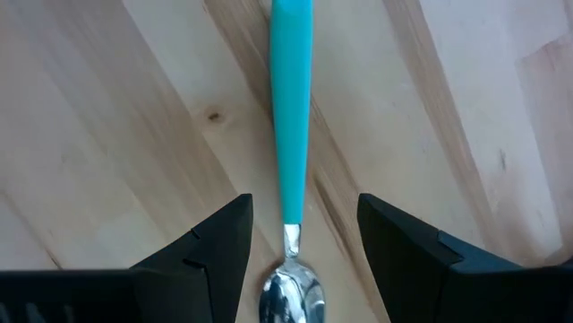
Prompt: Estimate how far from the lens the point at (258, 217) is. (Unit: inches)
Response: Around 6.2 inches

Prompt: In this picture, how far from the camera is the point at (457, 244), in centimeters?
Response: Around 6.7 centimeters

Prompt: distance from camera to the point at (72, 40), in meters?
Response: Around 0.127 meters

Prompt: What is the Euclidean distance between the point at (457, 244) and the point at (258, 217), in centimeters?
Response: Around 10.6 centimeters

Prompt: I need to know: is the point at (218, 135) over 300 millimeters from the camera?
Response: No

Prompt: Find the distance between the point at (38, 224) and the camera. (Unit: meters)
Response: Around 0.138 meters

